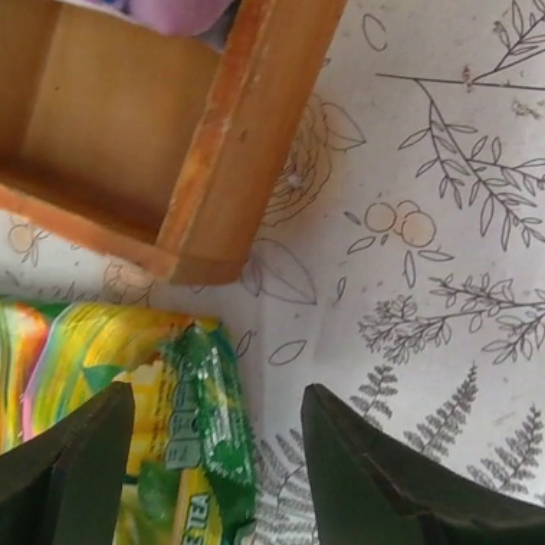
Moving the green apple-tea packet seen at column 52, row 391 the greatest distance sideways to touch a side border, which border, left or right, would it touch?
right
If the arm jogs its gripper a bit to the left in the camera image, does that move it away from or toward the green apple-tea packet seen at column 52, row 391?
toward
